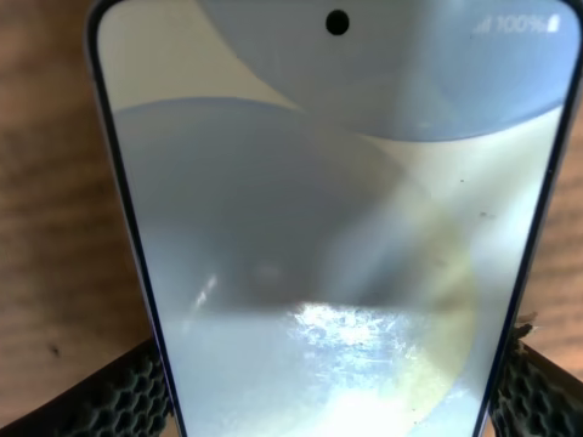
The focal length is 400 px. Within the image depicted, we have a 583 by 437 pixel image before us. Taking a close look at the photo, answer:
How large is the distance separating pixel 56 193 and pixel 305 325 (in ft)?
0.183

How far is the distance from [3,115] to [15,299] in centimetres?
4.3

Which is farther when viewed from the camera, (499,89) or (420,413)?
(420,413)

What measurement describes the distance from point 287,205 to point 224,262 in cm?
1.7

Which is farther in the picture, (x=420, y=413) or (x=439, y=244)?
(x=420, y=413)

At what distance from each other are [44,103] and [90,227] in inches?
0.98

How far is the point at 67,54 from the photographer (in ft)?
0.223

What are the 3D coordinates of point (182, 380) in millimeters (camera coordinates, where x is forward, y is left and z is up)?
(91, 24, -37)

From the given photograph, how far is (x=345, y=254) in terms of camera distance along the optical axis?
73mm

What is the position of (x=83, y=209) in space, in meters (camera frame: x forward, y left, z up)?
(0.081, 0.041, 0.002)

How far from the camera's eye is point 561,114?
60mm

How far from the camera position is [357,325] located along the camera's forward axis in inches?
3.16

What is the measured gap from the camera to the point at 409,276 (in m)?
0.074

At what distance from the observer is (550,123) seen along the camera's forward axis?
0.197 ft

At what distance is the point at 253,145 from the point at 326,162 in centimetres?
1.2

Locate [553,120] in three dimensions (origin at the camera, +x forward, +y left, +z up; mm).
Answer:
(60, -42, 16)

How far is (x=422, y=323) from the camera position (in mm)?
79

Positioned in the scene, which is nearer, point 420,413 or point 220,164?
point 220,164

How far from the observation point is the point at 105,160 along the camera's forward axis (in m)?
0.076

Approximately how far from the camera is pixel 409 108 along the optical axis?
0.061 meters

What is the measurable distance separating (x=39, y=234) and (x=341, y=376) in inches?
2.79
